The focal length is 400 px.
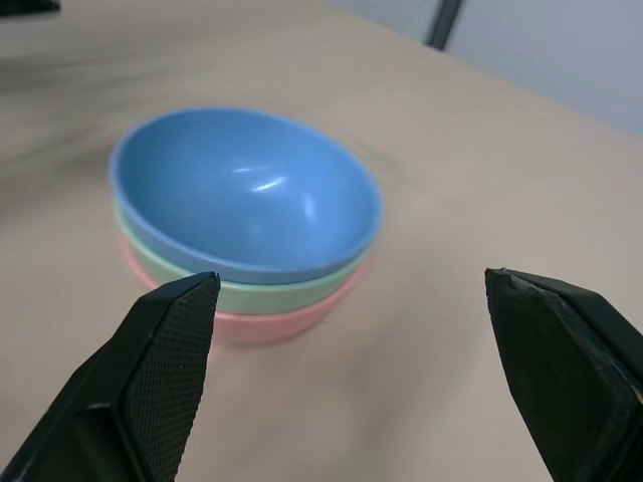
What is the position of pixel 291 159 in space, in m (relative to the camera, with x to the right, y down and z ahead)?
(-0.017, -0.057, 0.275)

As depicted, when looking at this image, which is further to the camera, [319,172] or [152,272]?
[319,172]

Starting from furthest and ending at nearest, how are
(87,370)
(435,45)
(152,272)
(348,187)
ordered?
(435,45) > (348,187) > (152,272) > (87,370)

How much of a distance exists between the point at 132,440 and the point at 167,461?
1.4 cm

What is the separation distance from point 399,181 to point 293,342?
19.9 cm

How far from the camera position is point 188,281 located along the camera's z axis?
0.091 metres

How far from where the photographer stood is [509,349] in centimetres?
8.8

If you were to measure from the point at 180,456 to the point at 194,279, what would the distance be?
0.037 meters

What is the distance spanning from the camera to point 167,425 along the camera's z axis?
0.226 ft

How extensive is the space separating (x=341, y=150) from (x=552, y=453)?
216 mm

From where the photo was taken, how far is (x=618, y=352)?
0.061 metres

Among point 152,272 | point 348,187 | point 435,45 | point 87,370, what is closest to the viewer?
point 87,370

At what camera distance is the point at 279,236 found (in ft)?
0.866

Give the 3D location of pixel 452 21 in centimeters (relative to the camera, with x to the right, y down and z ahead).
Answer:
(27.3, -44.0, 78.7)

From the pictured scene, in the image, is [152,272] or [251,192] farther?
[251,192]

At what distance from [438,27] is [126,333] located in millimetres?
892

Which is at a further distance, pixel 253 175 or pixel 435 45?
pixel 435 45

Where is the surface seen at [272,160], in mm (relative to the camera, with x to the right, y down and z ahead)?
(-30, -56, 276)

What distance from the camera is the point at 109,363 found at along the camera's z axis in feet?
0.203

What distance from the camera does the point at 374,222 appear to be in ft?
0.724

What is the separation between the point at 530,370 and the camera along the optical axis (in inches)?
3.10

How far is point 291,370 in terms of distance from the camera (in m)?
0.221

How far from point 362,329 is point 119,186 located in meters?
0.160
